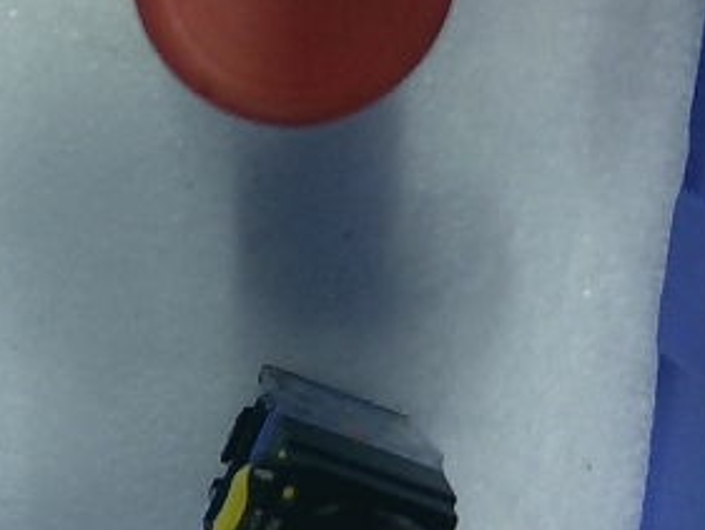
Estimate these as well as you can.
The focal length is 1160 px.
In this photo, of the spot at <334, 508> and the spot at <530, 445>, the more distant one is the spot at <530, 445>.
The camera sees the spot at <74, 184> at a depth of 211 mm.
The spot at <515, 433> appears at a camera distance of 242 mm.
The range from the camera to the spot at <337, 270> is 225 mm.
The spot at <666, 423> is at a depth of 242 mm.
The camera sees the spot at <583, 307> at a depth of 237 mm.
